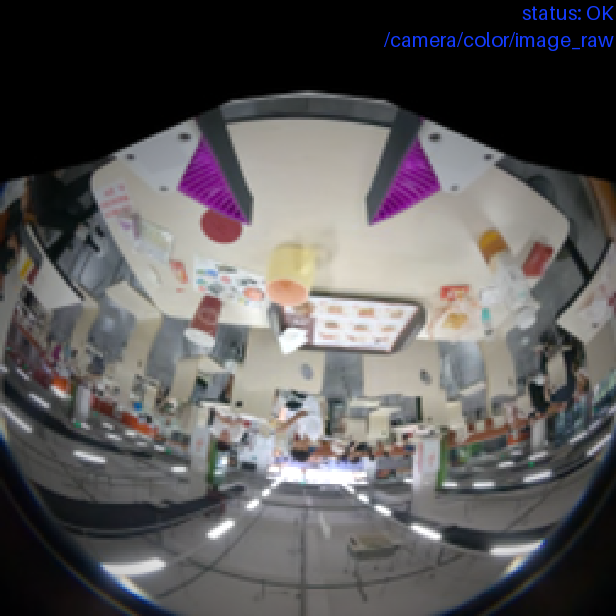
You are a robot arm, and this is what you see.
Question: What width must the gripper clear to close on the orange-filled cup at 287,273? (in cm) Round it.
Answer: Close to 8 cm.

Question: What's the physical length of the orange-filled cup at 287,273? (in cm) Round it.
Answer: Roughly 12 cm at its longest.

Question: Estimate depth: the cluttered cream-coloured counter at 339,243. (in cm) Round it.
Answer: 46 cm from the camera.

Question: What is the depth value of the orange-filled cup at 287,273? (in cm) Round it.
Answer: The orange-filled cup at 287,273 sits about 43 cm away.

